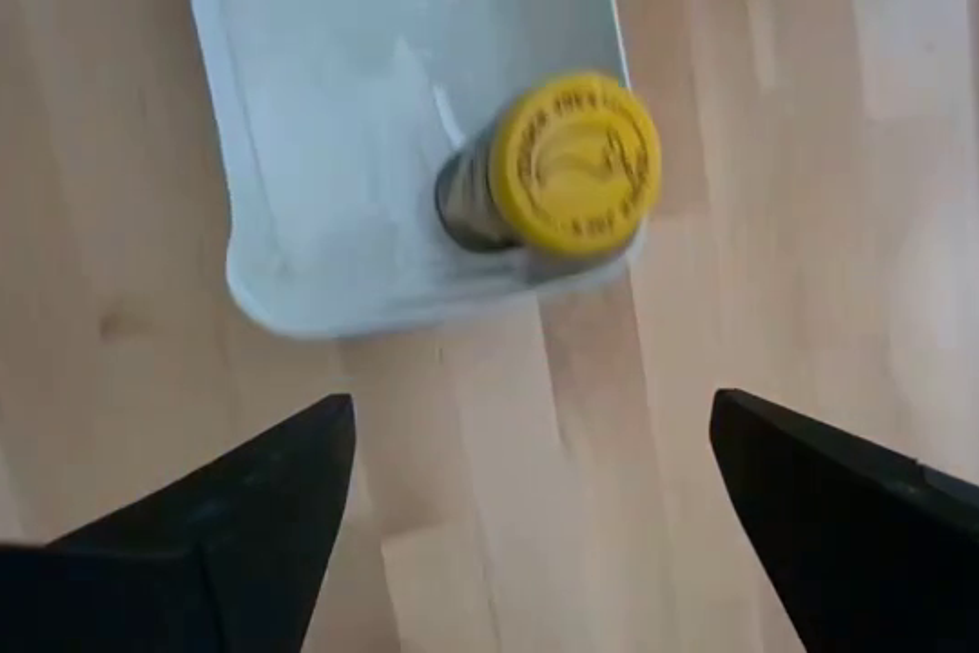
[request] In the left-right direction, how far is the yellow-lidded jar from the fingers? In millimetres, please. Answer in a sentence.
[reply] Relative to the jaws, the side-to-side position of the yellow-lidded jar is 10 mm to the right.
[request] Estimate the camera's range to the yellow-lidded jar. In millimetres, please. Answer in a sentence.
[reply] The z-distance from the camera to the yellow-lidded jar is 157 mm.
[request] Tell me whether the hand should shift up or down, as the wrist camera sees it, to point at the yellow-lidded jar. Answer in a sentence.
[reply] In image space, the end effector points at the yellow-lidded jar after moving up.
